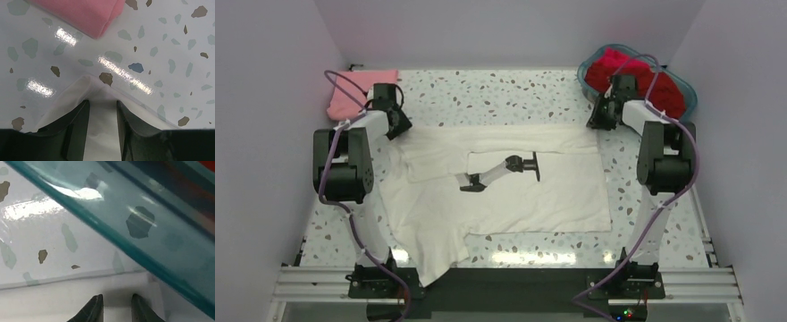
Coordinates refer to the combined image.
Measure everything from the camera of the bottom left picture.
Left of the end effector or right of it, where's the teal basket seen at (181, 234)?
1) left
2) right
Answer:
2) right
